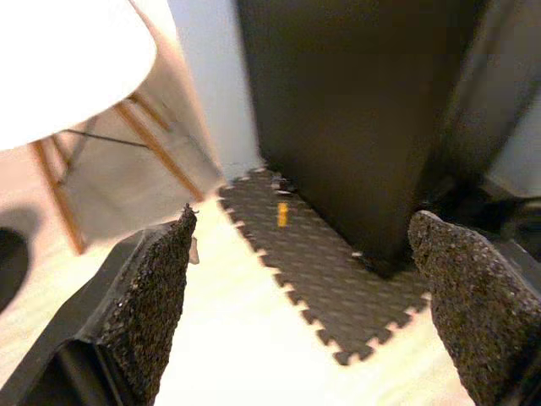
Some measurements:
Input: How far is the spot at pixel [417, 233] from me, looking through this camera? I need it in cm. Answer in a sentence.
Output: It's 10.3 centimetres away.
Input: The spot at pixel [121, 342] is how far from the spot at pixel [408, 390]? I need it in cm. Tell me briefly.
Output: approx 76.1 centimetres
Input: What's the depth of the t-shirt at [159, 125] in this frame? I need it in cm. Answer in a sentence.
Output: This photo doesn't show any t-shirt.
